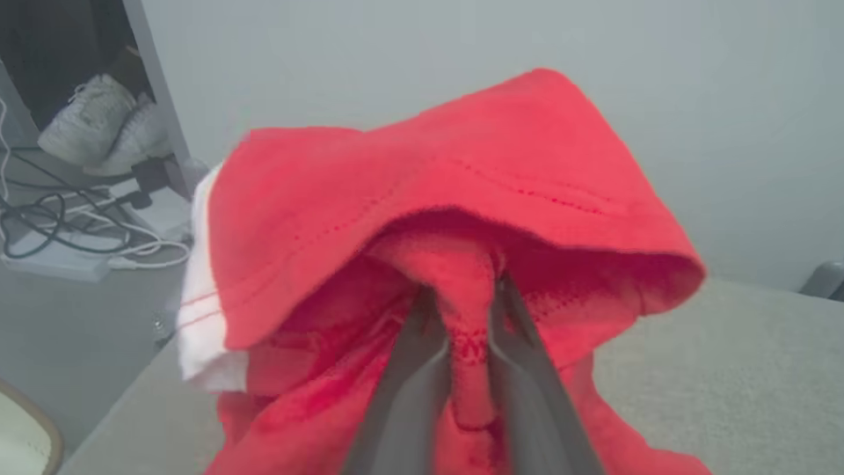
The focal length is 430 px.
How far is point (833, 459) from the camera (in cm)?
21.5
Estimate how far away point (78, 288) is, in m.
0.761
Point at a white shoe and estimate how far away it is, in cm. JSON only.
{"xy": [78, 136], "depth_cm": 86.0}
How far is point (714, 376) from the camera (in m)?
0.255
